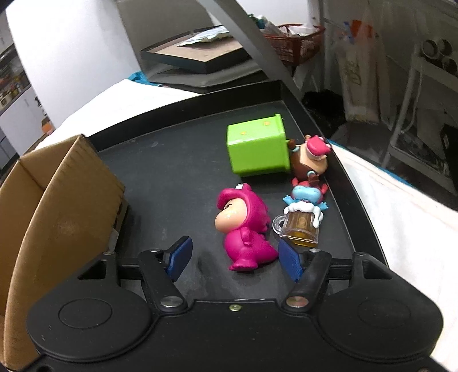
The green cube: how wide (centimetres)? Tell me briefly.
That'd be about 5.0 cm.

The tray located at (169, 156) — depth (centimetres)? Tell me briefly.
It's about 25.4 cm away.

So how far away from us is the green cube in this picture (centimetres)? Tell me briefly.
17.3 cm.

